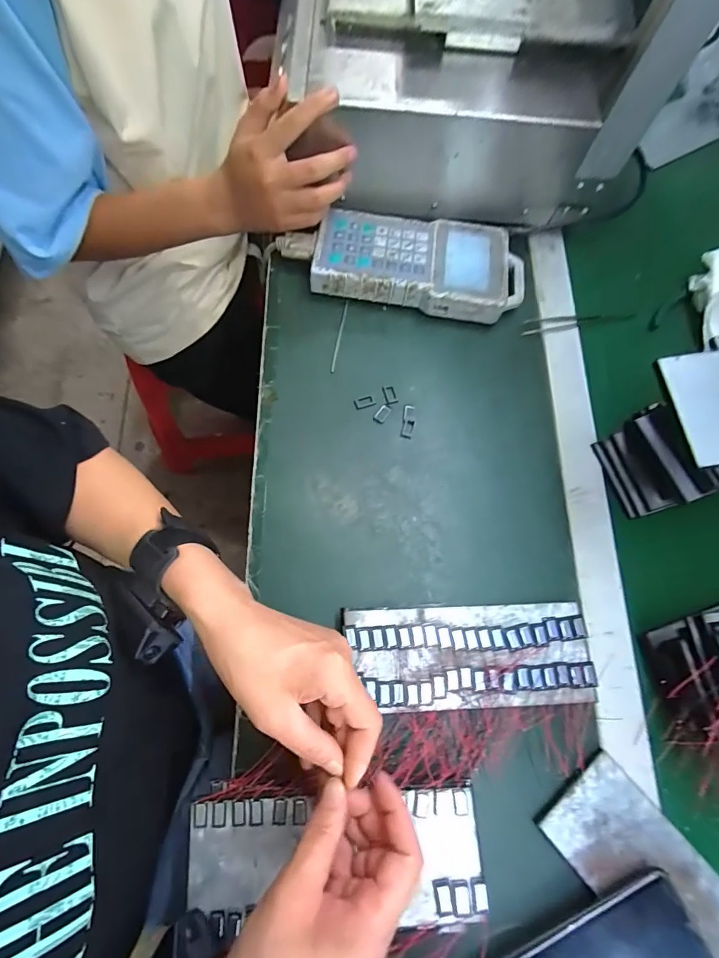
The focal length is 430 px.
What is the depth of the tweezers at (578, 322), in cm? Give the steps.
Edges: (521, 331), (634, 313)
Actual size across the view ≈ 12.4 cm
Size in the image = √((634 - 521)² + (331 - 313)²) = 114 px
Depth = focal length · actual size / size in the image = 430 · 12.4 / 114 = 46.8 cm
